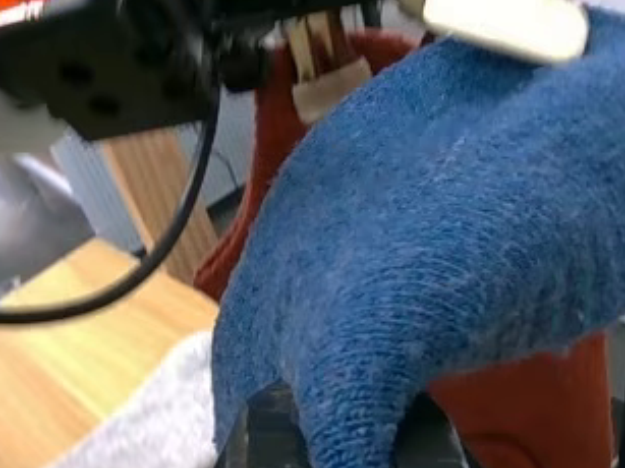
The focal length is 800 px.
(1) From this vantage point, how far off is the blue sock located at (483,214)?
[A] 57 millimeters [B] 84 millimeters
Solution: [B]
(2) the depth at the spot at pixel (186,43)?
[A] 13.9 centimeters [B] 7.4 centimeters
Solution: [A]
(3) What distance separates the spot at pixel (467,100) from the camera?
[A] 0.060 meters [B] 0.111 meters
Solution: [B]
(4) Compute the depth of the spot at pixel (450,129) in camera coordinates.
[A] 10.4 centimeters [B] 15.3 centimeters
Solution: [A]
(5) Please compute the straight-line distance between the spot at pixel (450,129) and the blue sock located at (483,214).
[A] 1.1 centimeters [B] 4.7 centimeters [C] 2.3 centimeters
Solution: [C]
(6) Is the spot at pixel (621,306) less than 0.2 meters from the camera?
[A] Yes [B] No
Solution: [A]
